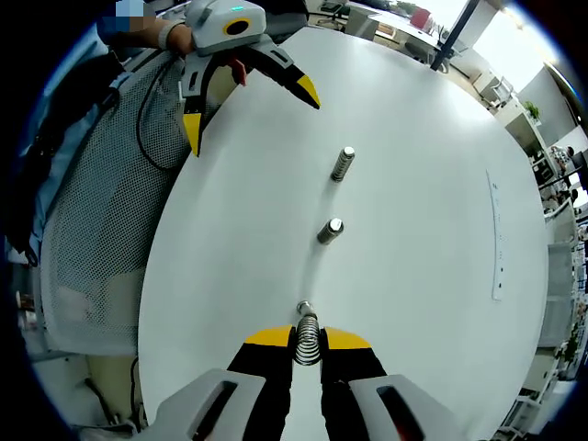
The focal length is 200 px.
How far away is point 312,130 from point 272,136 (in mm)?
59

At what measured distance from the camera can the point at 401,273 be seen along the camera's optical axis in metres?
0.221

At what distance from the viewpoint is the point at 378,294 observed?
21.4cm

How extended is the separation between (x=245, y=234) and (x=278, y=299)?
8.2 centimetres

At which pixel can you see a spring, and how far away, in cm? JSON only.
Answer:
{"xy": [307, 343], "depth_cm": 9.5}

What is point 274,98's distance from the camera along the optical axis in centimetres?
26.9

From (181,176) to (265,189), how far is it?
0.126 m

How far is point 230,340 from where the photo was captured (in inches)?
7.48

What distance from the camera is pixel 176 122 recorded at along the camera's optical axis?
0.721 ft

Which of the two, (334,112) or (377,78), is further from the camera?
(377,78)

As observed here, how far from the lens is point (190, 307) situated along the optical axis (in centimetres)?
19.4

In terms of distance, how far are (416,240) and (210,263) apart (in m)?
0.263

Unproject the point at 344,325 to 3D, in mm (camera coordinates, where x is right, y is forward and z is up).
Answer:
(50, 203, -105)

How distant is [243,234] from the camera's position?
0.713 ft

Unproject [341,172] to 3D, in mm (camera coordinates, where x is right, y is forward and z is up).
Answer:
(47, 219, 73)

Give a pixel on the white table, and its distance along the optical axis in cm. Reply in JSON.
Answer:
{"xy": [423, 277], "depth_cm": 22.2}

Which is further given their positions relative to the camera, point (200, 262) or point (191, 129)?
point (200, 262)

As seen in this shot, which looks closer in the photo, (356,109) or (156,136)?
(156,136)

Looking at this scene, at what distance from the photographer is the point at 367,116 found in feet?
0.900
